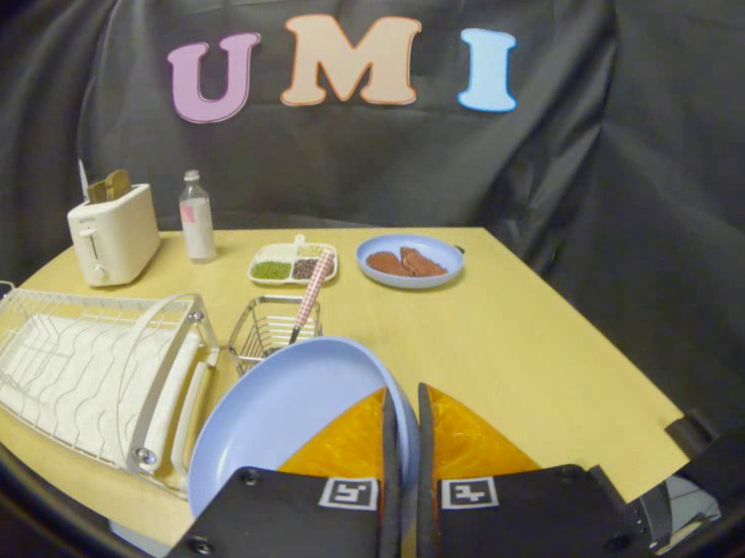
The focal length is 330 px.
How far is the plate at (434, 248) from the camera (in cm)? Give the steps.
Physical size ≈ 20.1 cm
Edges: (357, 261), (462, 261)
Apparent size = 462 - 357 = 105 px
Depth = focal length · physical size / apparent size = 330 · 20.1 / 105 = 63.2 cm
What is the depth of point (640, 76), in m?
0.65
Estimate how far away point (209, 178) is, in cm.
80.8
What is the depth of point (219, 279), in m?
0.55
